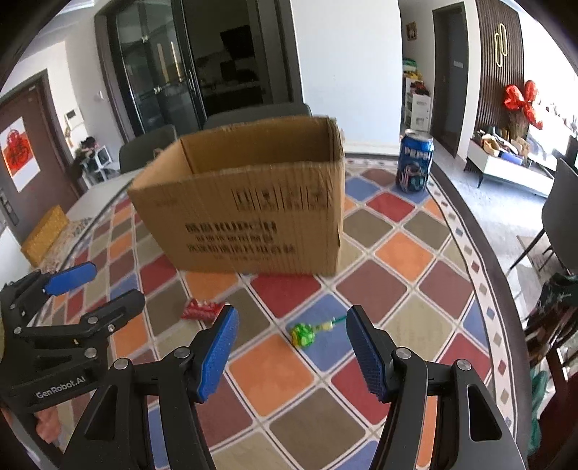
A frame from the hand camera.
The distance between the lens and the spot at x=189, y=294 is 27.2 centimetres.
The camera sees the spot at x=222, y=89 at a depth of 259.3 centimetres.
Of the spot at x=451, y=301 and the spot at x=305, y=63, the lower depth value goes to the spot at x=451, y=301.
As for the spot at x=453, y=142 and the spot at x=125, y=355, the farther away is the spot at x=453, y=142.
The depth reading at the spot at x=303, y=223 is 20.2 centimetres.
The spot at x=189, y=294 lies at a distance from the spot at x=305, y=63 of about 128.6 centimetres.
